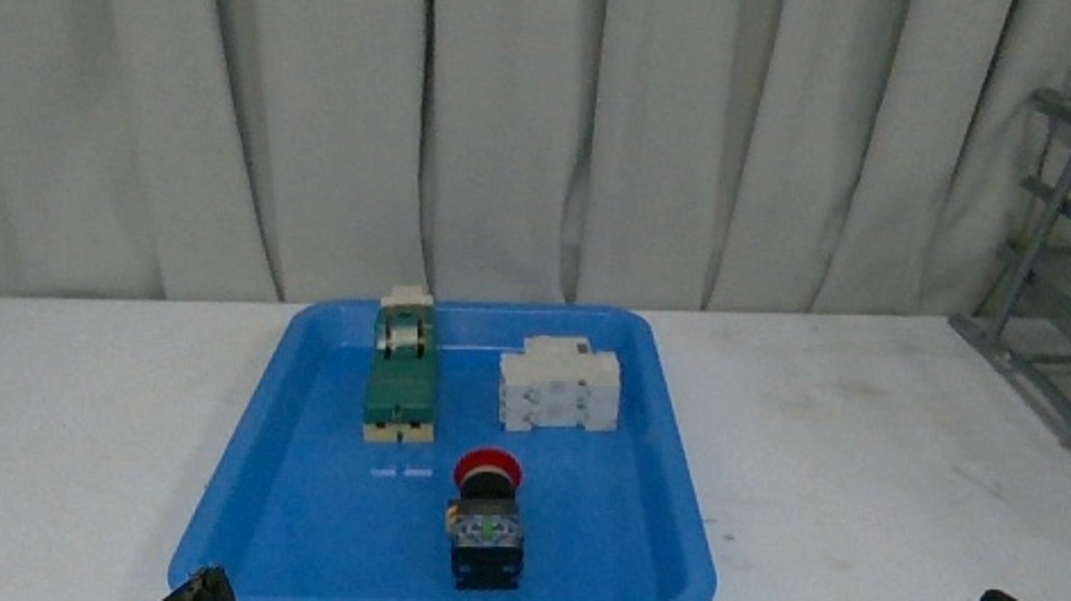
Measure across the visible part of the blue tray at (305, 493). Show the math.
Real span ≈ 26.1 cm
Edges: (224, 461), (689, 474)
Span in the image = sqrt((689 - 224)^2 + (474 - 461)^2) = 465 px
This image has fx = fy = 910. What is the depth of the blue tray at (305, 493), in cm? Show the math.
Depth = focal length * real span / span in the image = 910 * 26.1 / 465 = 51.1 cm
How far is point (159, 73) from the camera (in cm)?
63.7
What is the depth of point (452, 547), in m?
0.463
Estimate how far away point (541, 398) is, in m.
0.584
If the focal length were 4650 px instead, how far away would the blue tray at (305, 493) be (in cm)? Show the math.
Depth = focal length * real span / span in the image = 4650 * 26.1 / 465 = 261.0 cm
